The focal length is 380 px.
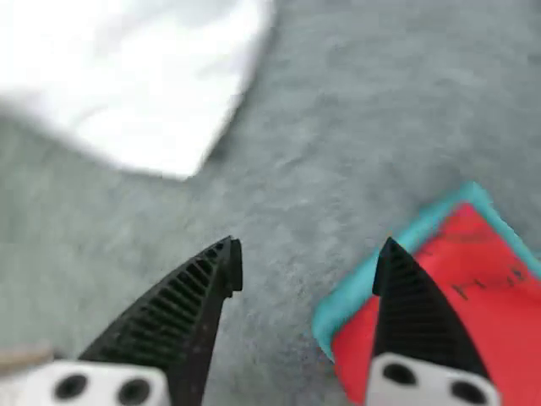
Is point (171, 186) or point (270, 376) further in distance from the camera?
point (270, 376)

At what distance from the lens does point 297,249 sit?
0.799 ft

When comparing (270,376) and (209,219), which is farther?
(270,376)

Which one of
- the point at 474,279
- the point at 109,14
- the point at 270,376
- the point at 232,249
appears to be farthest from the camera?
the point at 270,376

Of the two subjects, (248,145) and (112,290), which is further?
(112,290)

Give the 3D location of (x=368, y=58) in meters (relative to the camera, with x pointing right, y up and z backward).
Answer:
(0.055, 0.074, -0.205)

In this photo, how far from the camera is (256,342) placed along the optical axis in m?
0.270

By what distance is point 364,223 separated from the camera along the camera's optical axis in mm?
239

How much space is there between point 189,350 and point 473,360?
61 millimetres

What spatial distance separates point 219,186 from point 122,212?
61 mm

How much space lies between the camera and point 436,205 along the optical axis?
231 mm

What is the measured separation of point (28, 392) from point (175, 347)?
2.9 centimetres

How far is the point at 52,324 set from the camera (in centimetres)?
25.8

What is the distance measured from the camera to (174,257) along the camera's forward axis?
0.243m

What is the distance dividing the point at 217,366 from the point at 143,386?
8.62 inches

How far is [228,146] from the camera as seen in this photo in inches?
8.57

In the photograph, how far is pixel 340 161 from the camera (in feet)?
0.734

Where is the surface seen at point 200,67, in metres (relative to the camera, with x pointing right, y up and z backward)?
(-0.034, 0.069, -0.203)

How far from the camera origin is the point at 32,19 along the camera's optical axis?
0.630ft

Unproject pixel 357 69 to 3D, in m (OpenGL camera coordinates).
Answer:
(0.049, 0.069, -0.206)

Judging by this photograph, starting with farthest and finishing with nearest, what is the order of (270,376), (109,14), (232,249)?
(270,376)
(109,14)
(232,249)

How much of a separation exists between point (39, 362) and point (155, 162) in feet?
0.561

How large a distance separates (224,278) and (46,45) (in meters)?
0.162
